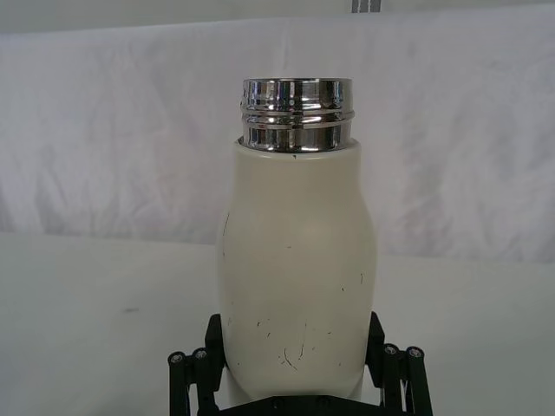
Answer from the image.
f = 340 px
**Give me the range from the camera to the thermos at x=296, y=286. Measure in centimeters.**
12.1

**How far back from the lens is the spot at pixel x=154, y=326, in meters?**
0.335

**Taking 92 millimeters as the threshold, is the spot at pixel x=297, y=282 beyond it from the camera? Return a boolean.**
True

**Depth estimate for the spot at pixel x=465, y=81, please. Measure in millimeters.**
428

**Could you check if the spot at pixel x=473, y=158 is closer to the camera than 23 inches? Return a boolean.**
True

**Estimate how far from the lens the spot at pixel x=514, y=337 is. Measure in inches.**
12.2

